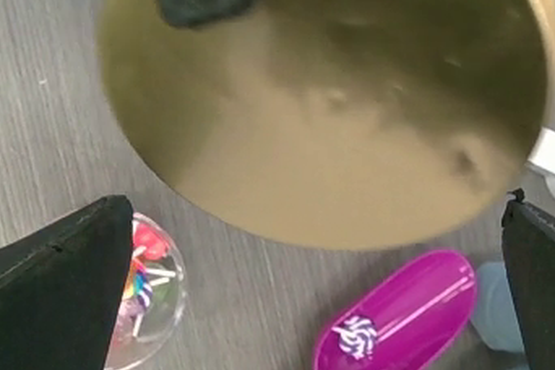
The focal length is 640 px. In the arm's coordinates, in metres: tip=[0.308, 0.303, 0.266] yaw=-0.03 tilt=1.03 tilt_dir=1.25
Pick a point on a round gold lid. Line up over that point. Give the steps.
Round gold lid: at (354, 116)
Where the gripper would land: (315, 215)
Offset right in the image ≈ -0.009 m, after correcting for the viewing angle (in raw pixels, the point is right of the landing spot)
Offset up in the image ≈ 0.020 m
Image right, in the arm's axes = (cos(yaw), sin(yaw)) = (cos(-0.03), sin(-0.03)) = (1.000, -0.030)
Image up, in the arm's axes = (-sin(yaw), cos(yaw)) = (0.030, 1.000)
Move = offset right × image right + offset up × image up = -0.009 × (1.000, -0.030) + 0.020 × (0.030, 1.000) = (-0.008, 0.020) m
Goal = tip + move = (0.308, 0.303) + (-0.008, 0.020) = (0.300, 0.323) m
Distance to move = √((-0.008)² + 0.020²) = 0.022 m
Lined up before moving (within 0.02 m)? 0.022 ≥ 0.02, so no
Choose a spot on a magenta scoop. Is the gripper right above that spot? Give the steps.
Magenta scoop: at (406, 322)
Where the gripper would land: (315, 215)
Offset right in the image ≈ 0.162 m
Offset up in the image ≈ -0.076 m
Image right, in the arm's axes = (cos(yaw), sin(yaw)) = (cos(-0.03), sin(-0.03)) = (1.000, -0.030)
Image up, in the arm's axes = (-sin(yaw), cos(yaw)) = (0.030, 1.000)
Move = offset right × image right + offset up × image up = 0.162 × (1.000, -0.030) + (-0.076) × (0.030, 1.000) = (0.160, -0.081) m
Goal = tip + move = (0.308, 0.303) + (0.160, -0.081) = (0.468, 0.222) m
Distance to move = √(0.160² + (-0.081)²) = 0.179 m
Lined up (within 0.02 m)? 0.179 ≥ 0.02, so no
